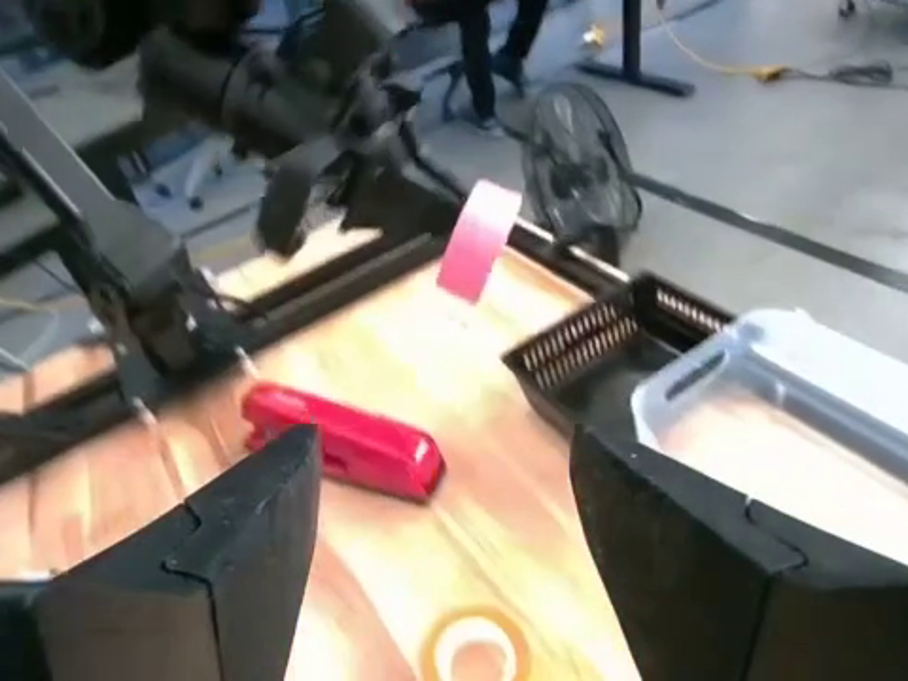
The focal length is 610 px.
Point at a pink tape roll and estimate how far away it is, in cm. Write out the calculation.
Location: (488, 216)
Edges: (453, 294), (501, 188)
Span in the image = √((501 - 453)² + (294 - 188)²) = 116 px
Physical span ≈ 5.9 cm
Distance from the camera = focal length × physical span / span in the image = 610 × 5.9 / 116 = 31.0 cm
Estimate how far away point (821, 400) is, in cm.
41.9
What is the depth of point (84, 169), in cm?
52.2
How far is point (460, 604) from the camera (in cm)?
39.3
